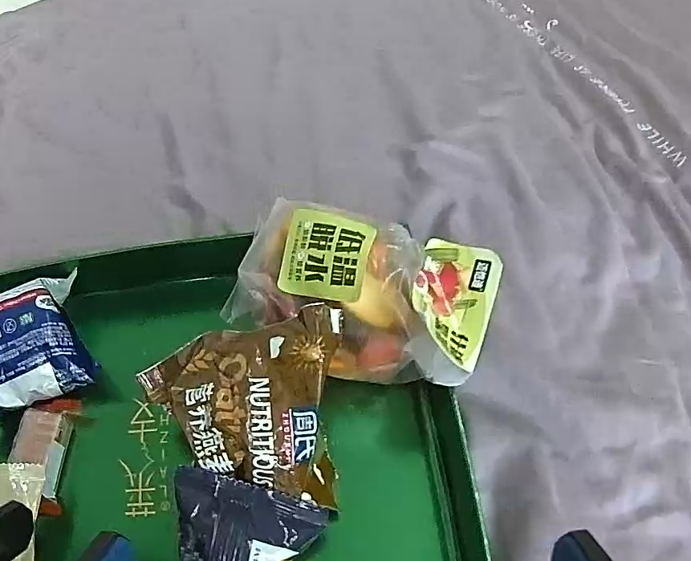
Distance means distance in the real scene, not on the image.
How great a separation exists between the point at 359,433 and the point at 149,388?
100mm

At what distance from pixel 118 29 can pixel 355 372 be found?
0.57 m

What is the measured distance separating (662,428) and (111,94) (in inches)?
19.60

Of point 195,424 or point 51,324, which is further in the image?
point 51,324

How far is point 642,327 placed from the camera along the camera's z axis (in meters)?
0.27

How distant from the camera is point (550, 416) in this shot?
21.6 centimetres

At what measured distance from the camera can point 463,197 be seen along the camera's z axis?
1.010ft

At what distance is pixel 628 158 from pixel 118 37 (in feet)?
1.86

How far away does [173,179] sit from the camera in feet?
1.05

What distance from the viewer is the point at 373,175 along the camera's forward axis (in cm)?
32.3

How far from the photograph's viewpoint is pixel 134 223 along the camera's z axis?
295 millimetres

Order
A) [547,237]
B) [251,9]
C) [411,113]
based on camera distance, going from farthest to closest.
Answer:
[251,9], [411,113], [547,237]

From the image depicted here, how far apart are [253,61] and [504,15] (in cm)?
38.8

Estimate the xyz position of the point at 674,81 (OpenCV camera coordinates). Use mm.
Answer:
(345, -238, 418)

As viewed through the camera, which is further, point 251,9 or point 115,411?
point 251,9

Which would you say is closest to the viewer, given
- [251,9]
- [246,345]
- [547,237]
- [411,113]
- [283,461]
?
[283,461]

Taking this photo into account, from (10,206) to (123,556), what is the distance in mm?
322

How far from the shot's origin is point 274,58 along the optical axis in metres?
0.45

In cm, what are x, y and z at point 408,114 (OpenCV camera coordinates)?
(4.8, -13.4, 37.7)

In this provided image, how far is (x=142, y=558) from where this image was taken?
17.9 centimetres

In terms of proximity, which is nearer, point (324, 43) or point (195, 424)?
point (195, 424)

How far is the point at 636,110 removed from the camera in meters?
0.42

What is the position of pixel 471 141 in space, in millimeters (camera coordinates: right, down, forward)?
(91, -105, 349)
